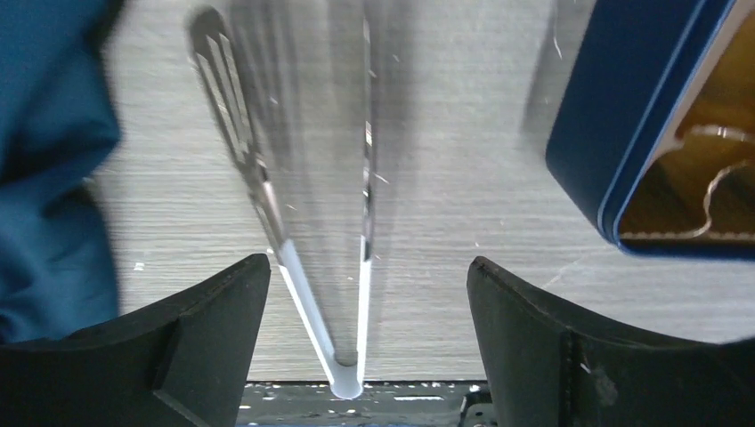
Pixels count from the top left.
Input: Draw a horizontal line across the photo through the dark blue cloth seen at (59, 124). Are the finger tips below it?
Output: yes
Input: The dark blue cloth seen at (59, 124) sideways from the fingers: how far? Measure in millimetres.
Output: 129 millimetres to the left
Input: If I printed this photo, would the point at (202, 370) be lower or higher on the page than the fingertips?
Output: lower
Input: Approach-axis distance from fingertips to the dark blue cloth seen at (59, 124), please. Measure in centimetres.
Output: ~5.2 centimetres
